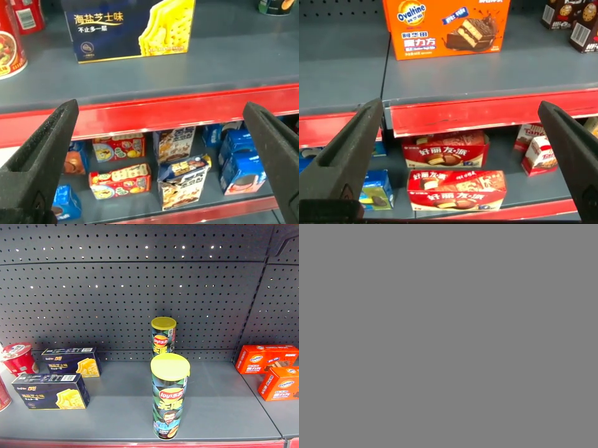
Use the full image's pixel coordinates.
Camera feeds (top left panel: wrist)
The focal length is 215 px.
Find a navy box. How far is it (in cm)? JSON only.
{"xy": [130, 29], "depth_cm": 26.4}
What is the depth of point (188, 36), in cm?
28.2
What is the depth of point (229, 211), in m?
0.56
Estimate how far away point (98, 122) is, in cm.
23.7
